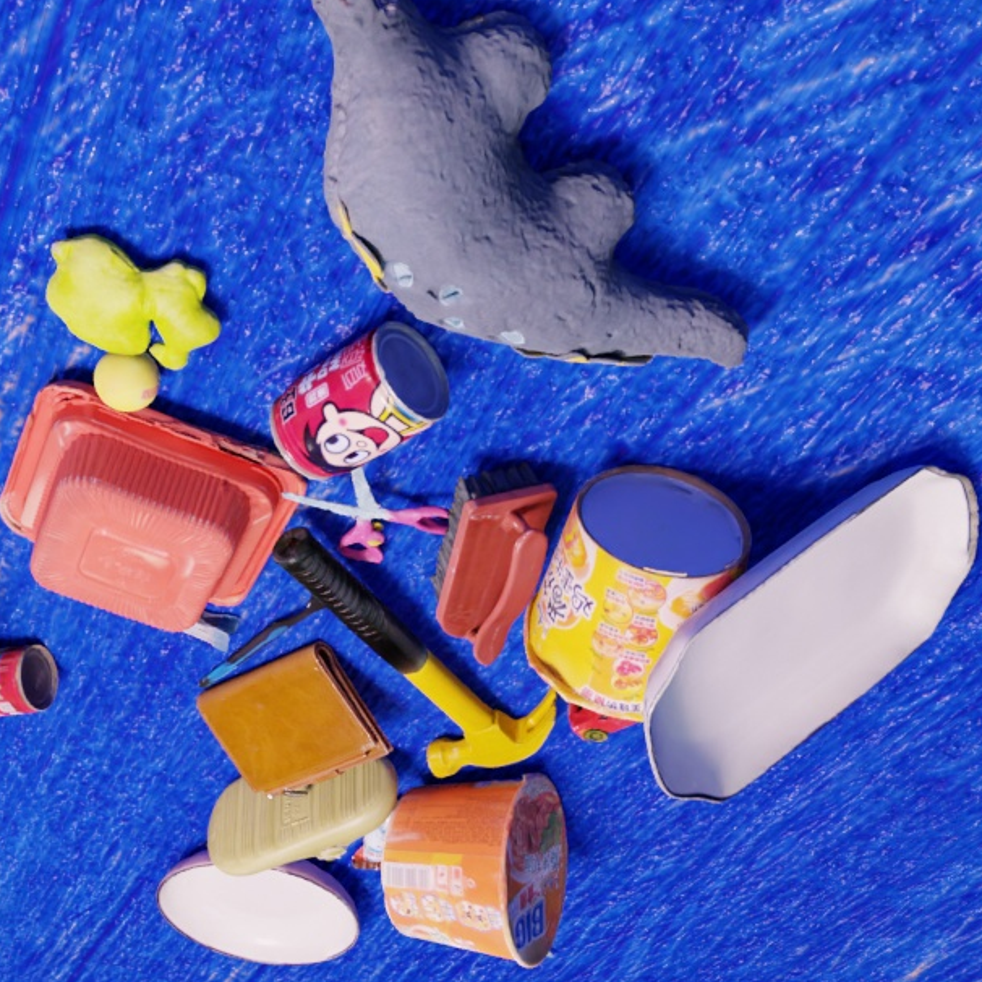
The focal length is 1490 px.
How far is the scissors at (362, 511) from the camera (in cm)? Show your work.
Edge pixels: (284, 494), (447, 527)
True size across the view ≈ 10.9 cm
Size in the image = √((447 − 284)² + (527 − 494)²) = 166 px
Distance from the camera = focal length × true size ÷ size in the image = 1490 × 10.9 ÷ 166 = 97.8 cm
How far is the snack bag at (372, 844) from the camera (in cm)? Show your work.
Edge pixels: (383, 822), (373, 870)
True size across the view ≈ 4.2 cm
Size in the image = √((383 − 373)² + (870 − 822)²) = 49 px
Distance from the camera = focal length × true size ÷ size in the image = 1490 × 4.2 ÷ 49 = 127.7 cm
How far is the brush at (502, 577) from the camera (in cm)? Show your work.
Edge pixels: (529, 465), (480, 664)
True size across the view ≈ 13.4 cm
Size in the image = √((529 − 480)² + (664 − 465)²) = 205 px
Distance from the camera = focal length × true size ÷ size in the image = 1490 × 13.4 ÷ 205 = 97.4 cm
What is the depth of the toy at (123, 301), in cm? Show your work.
Edge pixels: (50, 277), (221, 330)
True size across the view ≈ 10.6 cm
Size in the image = √((221 − 50)² + (330 − 277)²) = 179 px
Distance from the camera = focal length × true size ÷ size in the image = 1490 × 10.6 ÷ 179 = 88.2 cm
